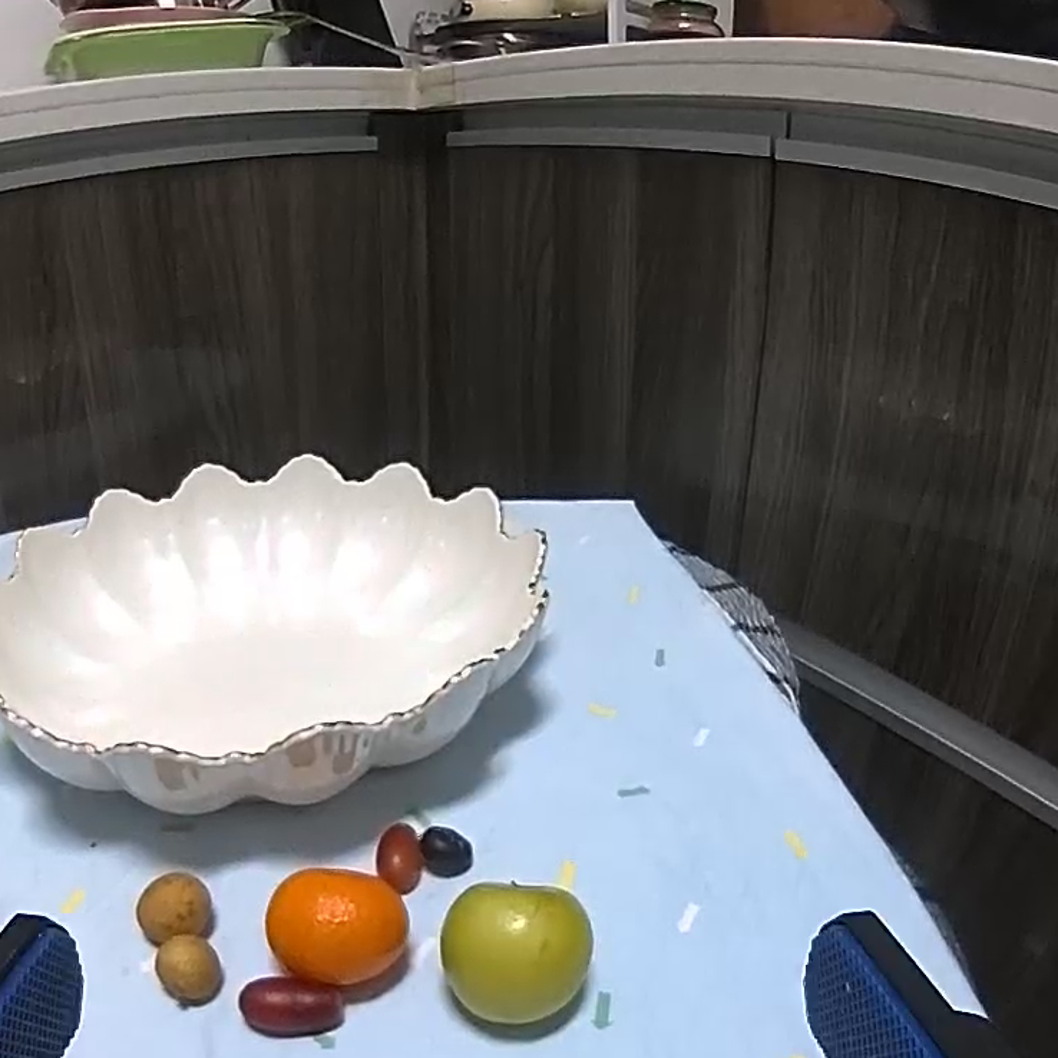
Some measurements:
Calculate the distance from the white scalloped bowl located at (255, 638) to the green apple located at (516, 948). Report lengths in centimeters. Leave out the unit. 27.3
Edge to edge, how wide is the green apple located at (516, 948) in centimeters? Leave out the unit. 4.6
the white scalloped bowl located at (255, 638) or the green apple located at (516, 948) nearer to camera green apple
